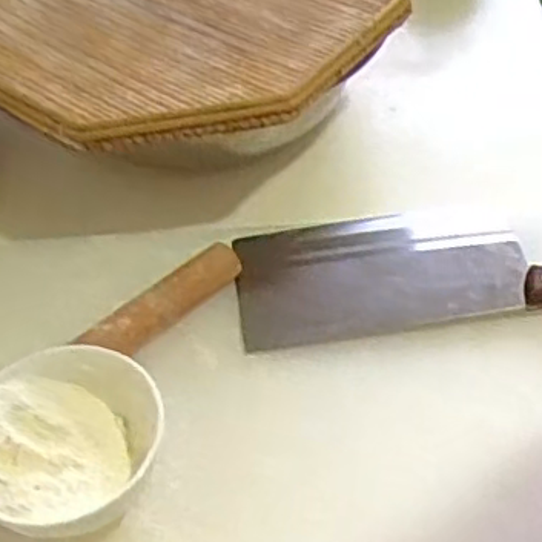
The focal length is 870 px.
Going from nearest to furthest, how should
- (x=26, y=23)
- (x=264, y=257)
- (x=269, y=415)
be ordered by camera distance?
(x=269, y=415)
(x=264, y=257)
(x=26, y=23)

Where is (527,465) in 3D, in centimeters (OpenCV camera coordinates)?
(15.6, 11.9, 52.4)

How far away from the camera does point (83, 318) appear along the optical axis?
64.3 cm

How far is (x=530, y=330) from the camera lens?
585 millimetres

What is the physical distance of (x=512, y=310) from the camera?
1.922 feet

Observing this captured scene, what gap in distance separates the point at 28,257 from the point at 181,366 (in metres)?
0.177

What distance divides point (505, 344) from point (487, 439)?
7.2cm

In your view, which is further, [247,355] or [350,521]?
[247,355]

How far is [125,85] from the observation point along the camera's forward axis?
2.101 ft

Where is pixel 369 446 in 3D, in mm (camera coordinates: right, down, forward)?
(62, 109, 542)

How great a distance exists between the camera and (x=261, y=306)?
610 millimetres

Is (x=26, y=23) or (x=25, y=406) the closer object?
(x=25, y=406)

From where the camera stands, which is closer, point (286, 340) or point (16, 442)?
point (16, 442)

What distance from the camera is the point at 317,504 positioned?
1.716 feet

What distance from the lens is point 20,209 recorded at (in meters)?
0.824

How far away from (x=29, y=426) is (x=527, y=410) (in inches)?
11.97

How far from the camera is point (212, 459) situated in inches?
21.23

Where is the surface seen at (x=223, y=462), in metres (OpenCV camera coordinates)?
(-0.029, 0.118, 0.539)

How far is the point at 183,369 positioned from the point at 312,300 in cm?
10.3

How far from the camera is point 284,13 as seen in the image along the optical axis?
691 mm

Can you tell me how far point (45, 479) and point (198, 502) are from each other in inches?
3.58

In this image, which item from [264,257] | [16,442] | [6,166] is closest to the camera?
[16,442]

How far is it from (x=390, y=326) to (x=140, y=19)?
0.325m
